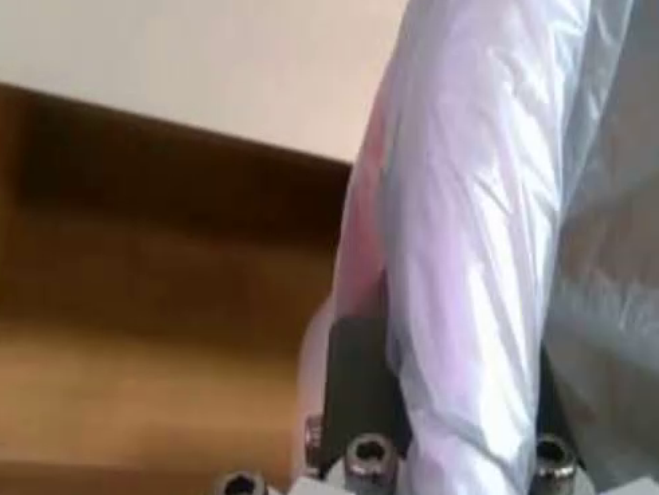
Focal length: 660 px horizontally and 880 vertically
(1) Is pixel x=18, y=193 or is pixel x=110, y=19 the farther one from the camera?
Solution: pixel x=18, y=193
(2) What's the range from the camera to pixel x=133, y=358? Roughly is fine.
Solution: 19 inches
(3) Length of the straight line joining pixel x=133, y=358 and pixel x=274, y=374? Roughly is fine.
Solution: 4 inches
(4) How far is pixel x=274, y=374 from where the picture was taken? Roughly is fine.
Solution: 21 inches
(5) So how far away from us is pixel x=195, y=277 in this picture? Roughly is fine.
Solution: 22 inches
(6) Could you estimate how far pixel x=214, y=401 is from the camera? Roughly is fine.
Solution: 19 inches
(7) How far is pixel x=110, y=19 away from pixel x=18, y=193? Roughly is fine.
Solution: 12 inches
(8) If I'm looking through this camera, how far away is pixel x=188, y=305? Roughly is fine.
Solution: 21 inches
